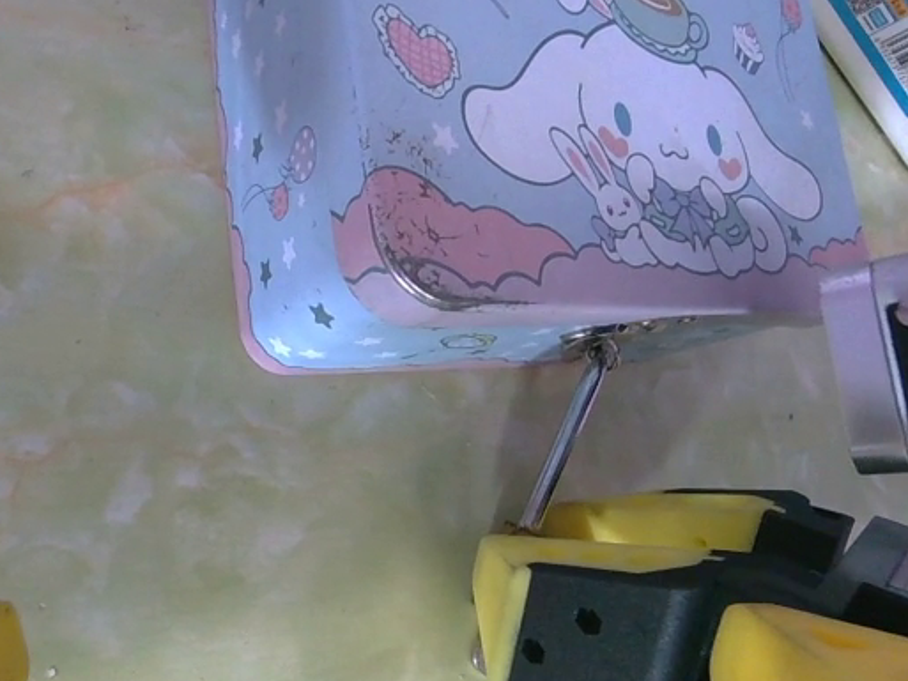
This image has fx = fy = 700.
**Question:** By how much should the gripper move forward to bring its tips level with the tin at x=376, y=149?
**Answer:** About 5.7 cm.

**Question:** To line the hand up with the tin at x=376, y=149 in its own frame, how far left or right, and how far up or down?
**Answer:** 0.1 cm to the right and 4.8 cm up.

